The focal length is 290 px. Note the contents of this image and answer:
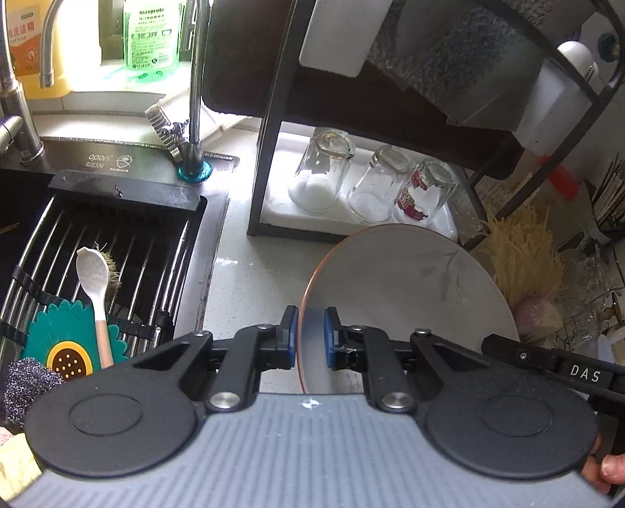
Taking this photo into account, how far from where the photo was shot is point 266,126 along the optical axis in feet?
0.646

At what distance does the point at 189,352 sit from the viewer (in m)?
0.080

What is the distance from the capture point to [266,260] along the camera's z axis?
0.996 feet

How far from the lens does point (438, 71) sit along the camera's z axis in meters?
0.174

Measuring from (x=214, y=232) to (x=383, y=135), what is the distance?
0.688 ft

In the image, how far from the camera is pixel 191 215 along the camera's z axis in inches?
12.29

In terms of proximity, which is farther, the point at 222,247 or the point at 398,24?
the point at 222,247

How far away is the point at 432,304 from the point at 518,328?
143mm

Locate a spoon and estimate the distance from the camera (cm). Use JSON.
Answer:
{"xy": [95, 297], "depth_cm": 27.4}

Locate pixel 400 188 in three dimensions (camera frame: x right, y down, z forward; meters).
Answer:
(0.111, -0.073, 0.354)

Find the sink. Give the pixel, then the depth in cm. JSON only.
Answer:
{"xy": [117, 234], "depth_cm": 32.2}

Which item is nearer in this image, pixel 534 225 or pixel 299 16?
pixel 299 16

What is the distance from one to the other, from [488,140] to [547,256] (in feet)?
0.547

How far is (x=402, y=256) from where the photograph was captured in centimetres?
21.0

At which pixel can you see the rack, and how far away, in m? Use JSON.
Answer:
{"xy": [269, 137], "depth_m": 0.206}

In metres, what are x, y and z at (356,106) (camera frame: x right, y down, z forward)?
(0.043, -0.136, 0.262)

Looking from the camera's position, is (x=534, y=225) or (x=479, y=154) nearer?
(x=534, y=225)

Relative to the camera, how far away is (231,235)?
30.8 centimetres

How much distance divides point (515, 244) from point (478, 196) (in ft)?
0.356

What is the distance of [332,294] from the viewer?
7.02 inches
